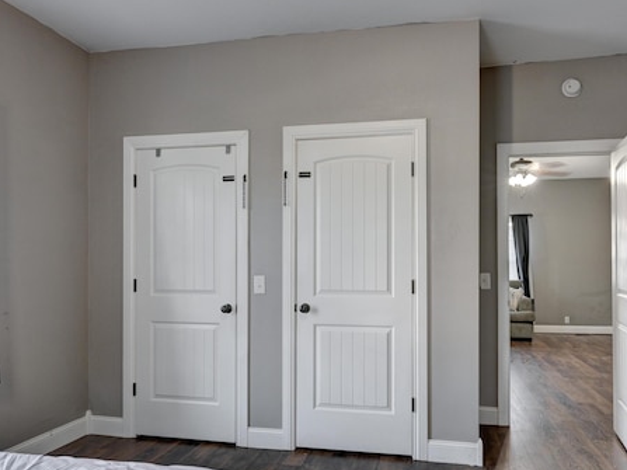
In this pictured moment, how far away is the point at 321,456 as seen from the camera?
2865mm

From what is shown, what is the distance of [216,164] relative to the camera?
3.28 meters

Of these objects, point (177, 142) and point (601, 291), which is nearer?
point (177, 142)

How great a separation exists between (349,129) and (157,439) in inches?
101

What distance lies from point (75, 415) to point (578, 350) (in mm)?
6190

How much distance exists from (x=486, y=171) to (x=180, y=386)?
2.82 metres

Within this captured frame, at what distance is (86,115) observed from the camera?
11.7ft

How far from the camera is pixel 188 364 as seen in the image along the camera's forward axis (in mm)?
3251

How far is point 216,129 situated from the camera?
10.8 ft

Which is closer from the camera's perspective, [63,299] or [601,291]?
[63,299]

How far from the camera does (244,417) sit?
3.09m

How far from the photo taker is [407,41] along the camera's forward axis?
295 centimetres

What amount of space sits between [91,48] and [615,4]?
139 inches

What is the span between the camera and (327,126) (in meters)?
3.04

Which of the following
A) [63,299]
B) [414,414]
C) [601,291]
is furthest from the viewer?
[601,291]

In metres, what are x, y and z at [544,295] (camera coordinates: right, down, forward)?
(4.20, 1.09, 7.74)

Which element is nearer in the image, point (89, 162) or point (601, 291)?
point (89, 162)

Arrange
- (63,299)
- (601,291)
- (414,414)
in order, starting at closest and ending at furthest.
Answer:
(414,414)
(63,299)
(601,291)

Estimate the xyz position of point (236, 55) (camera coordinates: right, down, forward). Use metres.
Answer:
(-0.52, -1.25, 3.30)

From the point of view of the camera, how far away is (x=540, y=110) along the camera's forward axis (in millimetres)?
3415

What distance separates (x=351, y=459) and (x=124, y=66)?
126 inches

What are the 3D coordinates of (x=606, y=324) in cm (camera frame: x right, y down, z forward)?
(514, 157, 736)

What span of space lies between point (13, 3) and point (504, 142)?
3386 mm
